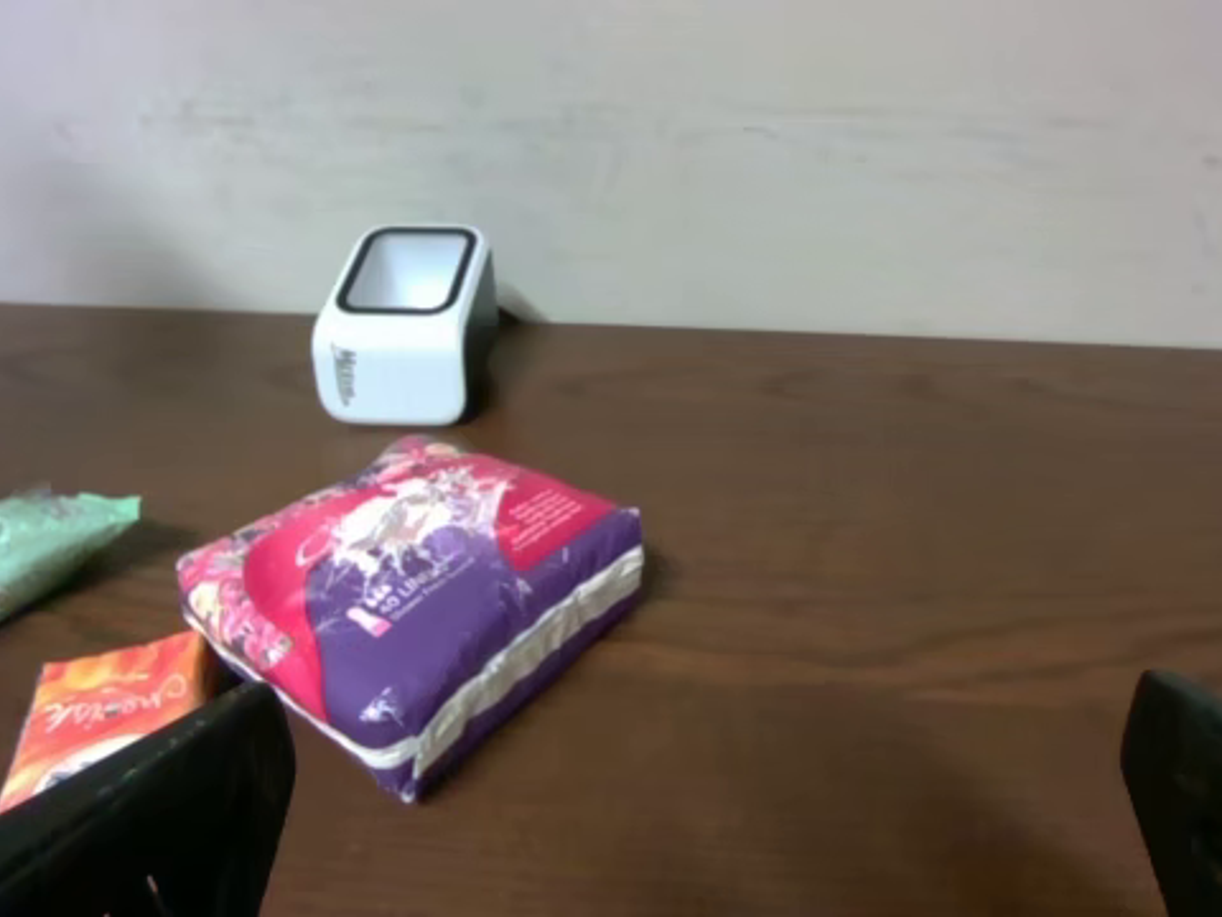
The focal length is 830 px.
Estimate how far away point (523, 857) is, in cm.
25.6
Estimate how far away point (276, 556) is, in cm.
28.8
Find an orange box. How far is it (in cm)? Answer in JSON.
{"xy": [110, 696], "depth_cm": 27.1}
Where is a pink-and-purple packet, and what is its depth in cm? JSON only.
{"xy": [411, 597], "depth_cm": 27.0}
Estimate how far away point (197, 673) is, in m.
0.283
